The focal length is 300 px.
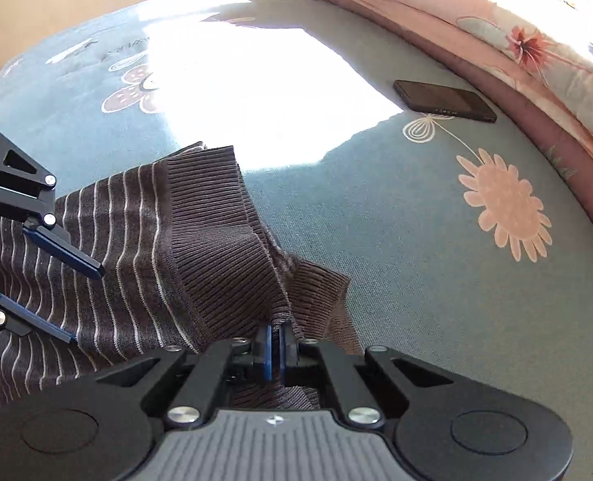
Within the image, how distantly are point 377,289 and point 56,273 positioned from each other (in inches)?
9.67

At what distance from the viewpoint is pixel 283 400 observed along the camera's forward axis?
0.14 m

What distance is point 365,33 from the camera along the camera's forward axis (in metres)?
0.50

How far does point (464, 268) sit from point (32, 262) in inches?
14.20

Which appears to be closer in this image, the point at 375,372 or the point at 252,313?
the point at 375,372

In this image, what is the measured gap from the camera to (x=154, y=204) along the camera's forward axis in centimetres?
21.9

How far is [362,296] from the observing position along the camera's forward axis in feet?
0.70

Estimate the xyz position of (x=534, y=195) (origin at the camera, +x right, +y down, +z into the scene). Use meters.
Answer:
(0.299, -0.060, 0.296)

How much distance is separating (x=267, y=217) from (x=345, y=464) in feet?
0.69

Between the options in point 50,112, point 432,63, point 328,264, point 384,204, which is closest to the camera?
point 328,264

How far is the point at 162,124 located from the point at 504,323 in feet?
1.29

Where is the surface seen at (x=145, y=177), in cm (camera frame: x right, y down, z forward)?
(-12.2, -5.2, 22.4)

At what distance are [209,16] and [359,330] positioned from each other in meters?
0.70

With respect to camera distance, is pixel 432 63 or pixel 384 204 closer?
pixel 384 204

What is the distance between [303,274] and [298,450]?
15.9 cm

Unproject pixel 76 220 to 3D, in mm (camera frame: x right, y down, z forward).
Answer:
(-182, -19, 207)

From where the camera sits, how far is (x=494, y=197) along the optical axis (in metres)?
0.28

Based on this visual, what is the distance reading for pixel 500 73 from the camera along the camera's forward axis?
0.36 metres

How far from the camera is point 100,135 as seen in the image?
295mm

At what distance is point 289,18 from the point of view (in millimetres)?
524

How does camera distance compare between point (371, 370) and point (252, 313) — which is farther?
point (252, 313)

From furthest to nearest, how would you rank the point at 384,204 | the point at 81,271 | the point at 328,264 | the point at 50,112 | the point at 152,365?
the point at 50,112
the point at 384,204
the point at 328,264
the point at 81,271
the point at 152,365

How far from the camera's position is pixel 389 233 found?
243 mm
